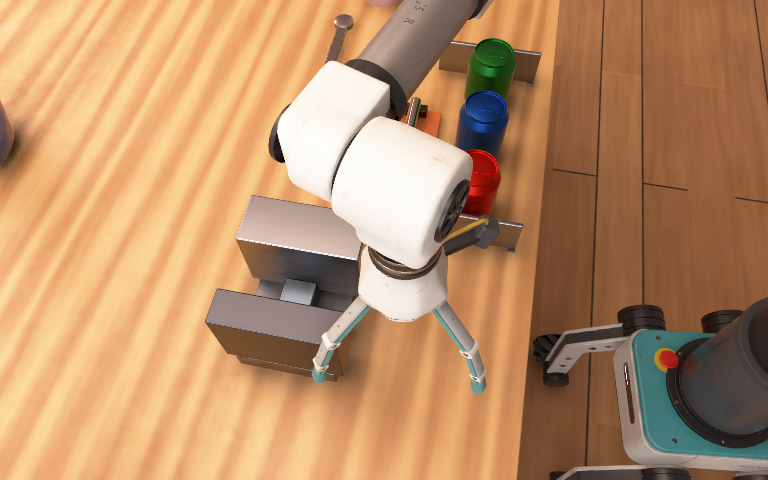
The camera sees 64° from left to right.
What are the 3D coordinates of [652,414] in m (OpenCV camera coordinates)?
(0.470, 0.305, 1.071)

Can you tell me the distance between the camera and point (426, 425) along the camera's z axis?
0.702 meters

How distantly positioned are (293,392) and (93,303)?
0.941 feet

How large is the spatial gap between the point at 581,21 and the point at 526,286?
64.64 inches

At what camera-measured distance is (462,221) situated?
2.548 feet

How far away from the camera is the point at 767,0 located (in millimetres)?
2164

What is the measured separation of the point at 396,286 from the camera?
49.2 centimetres

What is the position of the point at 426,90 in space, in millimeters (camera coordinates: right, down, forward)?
(66, -232, 950)

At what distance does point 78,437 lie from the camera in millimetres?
698

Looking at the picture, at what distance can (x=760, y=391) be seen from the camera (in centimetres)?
88.6

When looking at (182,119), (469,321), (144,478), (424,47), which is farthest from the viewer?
(182,119)

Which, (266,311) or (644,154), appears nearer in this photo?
(266,311)

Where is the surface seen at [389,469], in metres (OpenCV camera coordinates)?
(0.006, 0.254, 0.679)

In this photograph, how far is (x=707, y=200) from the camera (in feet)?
5.769

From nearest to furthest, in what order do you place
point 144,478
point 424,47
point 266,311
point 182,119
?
point 424,47 → point 266,311 → point 144,478 → point 182,119

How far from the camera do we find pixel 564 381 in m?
1.432

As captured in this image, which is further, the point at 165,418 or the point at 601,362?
the point at 601,362

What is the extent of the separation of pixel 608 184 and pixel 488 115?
3.663 ft

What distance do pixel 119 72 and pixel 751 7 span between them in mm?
2146

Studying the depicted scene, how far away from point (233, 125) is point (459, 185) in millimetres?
604

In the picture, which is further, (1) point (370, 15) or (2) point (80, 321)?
(1) point (370, 15)

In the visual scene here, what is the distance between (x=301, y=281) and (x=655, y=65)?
1.747 metres

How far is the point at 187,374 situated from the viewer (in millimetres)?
733
